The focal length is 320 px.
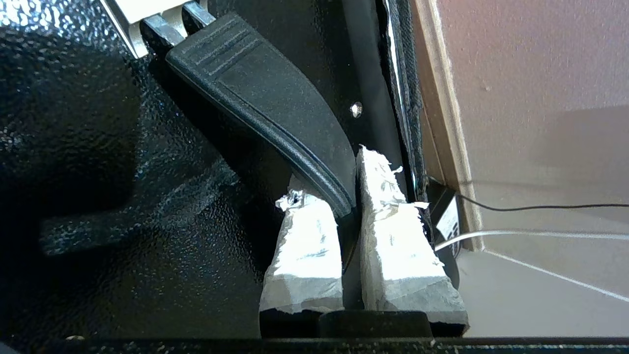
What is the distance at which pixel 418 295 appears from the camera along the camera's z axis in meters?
0.071

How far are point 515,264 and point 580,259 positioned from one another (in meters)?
0.126

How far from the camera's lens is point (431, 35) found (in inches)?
15.29

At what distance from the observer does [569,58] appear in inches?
12.76

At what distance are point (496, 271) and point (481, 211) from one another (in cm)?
17.3

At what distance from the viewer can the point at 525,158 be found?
17.25 inches

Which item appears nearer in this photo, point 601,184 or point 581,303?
point 601,184

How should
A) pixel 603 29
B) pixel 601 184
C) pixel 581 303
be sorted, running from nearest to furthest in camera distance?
pixel 603 29 → pixel 601 184 → pixel 581 303

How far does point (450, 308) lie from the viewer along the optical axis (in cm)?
6.8

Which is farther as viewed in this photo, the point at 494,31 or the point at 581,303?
the point at 581,303

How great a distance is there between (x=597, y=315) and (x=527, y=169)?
325 millimetres

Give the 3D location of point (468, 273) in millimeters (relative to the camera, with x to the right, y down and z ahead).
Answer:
(328, 204, 674)

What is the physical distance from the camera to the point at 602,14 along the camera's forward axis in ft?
0.943

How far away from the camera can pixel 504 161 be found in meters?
0.462

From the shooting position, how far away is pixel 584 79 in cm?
33.1

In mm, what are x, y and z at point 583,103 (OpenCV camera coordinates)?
(299, -84, 348)

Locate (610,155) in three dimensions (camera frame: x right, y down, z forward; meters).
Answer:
(0.353, -0.027, 0.373)

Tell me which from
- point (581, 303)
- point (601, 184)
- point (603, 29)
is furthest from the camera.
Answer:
point (581, 303)

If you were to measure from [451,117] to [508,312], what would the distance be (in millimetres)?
406

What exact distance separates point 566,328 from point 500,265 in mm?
144

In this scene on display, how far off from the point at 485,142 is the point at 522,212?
0.503 ft

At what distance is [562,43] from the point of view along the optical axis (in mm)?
318

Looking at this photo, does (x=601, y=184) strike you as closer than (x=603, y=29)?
No
